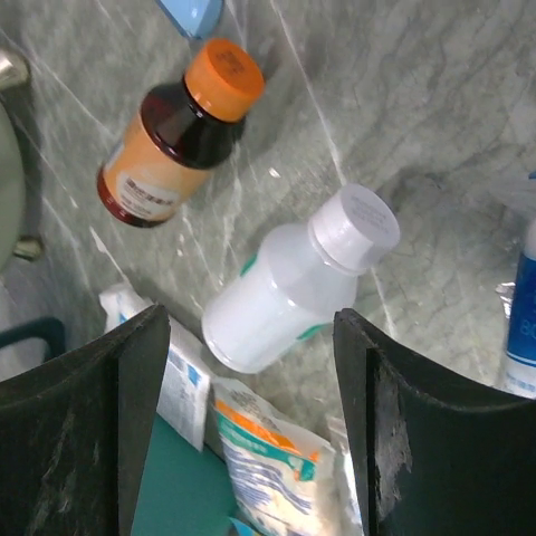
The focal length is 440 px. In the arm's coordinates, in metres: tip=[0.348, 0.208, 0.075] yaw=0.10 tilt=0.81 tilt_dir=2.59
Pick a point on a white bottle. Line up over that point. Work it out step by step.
White bottle: pixel (289, 290)
Spot straight below the gripper: (297, 290)
Gap right in the picture ≈ -0.003 m
Gap up in the picture ≈ -0.002 m
Picture right, in the arm's axes = (cos(yaw), sin(yaw)) = (cos(0.10), sin(0.10)) = (0.995, 0.100)
Picture up, in the arm's axes = (-sin(yaw), cos(yaw)) = (-0.100, 0.995)
Move = gap right × picture right + gap up × picture up = -0.003 × (0.995, 0.100) + (-0.002) × (-0.100, 0.995) = (-0.003, -0.002) m
Target = tip + move = (0.348, 0.208) + (-0.003, -0.002) = (0.345, 0.206) m
Distance to move = √((-0.003)² + (-0.002)²) = 0.004 m
Lined up before moving (within 0.02 m)? 0.004 < 0.02, so yes
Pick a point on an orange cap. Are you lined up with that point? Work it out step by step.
Orange cap: pixel (222, 78)
Spot straight below the gripper: (297, 290)
Gap right in the picture ≈ -0.043 m
Gap up in the picture ≈ 0.073 m
Picture right, in the arm's axes = (cos(yaw), sin(yaw)) = (cos(0.10), sin(0.10)) = (0.995, 0.100)
Picture up, in the arm's axes = (-sin(yaw), cos(yaw)) = (-0.100, 0.995)
Move = gap right × picture right + gap up × picture up = -0.043 × (0.995, 0.100) + 0.073 × (-0.100, 0.995) = (-0.050, 0.068) m
Target = tip + move = (0.348, 0.208) + (-0.050, 0.068) = (0.298, 0.276) m
Distance to move = √((-0.050)² + 0.068²) = 0.084 m
Lined up (within 0.02 m)? 0.084 ≥ 0.02, so no
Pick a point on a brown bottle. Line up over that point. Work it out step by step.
Brown bottle: pixel (185, 127)
Spot straight below the gripper: (297, 290)
Gap right in the picture ≈ -0.061 m
Gap up in the picture ≈ 0.053 m
Picture right, in the arm's axes = (cos(yaw), sin(yaw)) = (cos(0.10), sin(0.10)) = (0.995, 0.100)
Picture up, in the arm's axes = (-sin(yaw), cos(yaw)) = (-0.100, 0.995)
Move = gap right × picture right + gap up × picture up = -0.061 × (0.995, 0.100) + 0.053 × (-0.100, 0.995) = (-0.066, 0.047) m
Target = tip + move = (0.348, 0.208) + (-0.066, 0.047) = (0.282, 0.255) m
Distance to move = √((-0.066)² + 0.047²) = 0.081 m
Lined up before moving (within 0.02 m)? 0.081 ≥ 0.02, so no
